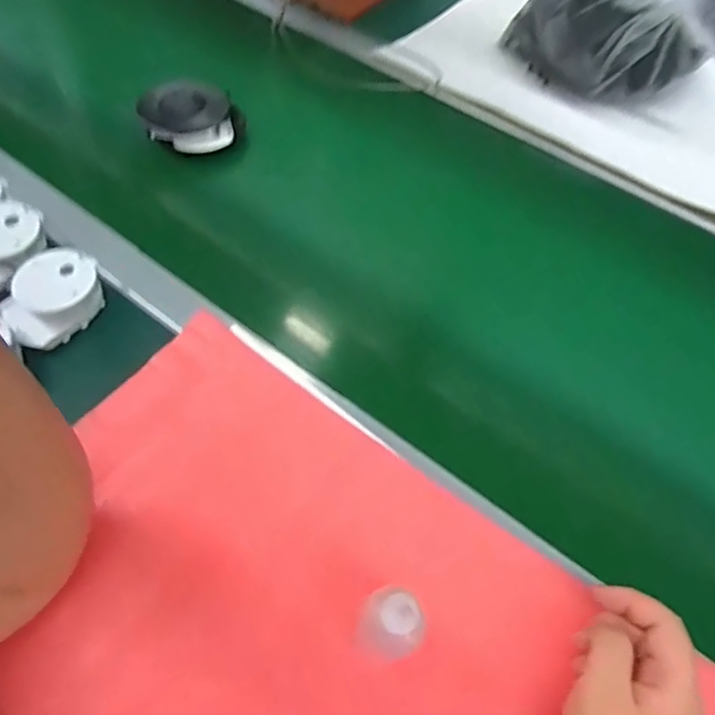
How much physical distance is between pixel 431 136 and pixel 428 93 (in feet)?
0.163

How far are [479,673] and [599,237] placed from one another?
598mm

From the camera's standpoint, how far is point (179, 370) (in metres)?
0.452

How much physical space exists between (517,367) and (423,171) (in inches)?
12.34

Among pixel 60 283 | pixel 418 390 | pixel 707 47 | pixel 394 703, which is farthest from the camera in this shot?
pixel 418 390

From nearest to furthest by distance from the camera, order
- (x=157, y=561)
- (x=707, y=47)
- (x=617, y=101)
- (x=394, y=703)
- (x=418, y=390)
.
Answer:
1. (x=394, y=703)
2. (x=157, y=561)
3. (x=707, y=47)
4. (x=617, y=101)
5. (x=418, y=390)

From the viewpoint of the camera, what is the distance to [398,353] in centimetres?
86.2

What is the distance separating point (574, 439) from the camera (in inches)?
32.65

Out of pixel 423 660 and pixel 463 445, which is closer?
pixel 423 660

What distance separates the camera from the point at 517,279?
814mm

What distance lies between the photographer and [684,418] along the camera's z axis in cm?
76.5

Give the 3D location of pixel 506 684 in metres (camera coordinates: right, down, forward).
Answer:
(0.086, 0.189, 0.337)

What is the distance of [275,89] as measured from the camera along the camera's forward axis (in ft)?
2.676

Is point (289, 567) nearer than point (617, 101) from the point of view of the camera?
Yes

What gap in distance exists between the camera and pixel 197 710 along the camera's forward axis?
1.122 feet

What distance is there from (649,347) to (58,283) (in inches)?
27.71

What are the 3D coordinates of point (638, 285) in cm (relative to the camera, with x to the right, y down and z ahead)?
(37.1, -9.5, 77.2)

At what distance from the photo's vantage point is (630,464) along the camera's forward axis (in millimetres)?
792

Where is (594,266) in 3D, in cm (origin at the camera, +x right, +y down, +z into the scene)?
(31.8, -12.3, 78.4)

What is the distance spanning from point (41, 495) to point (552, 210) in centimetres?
66.6

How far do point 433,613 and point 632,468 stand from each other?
534 millimetres

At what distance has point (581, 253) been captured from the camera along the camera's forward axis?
0.782 meters
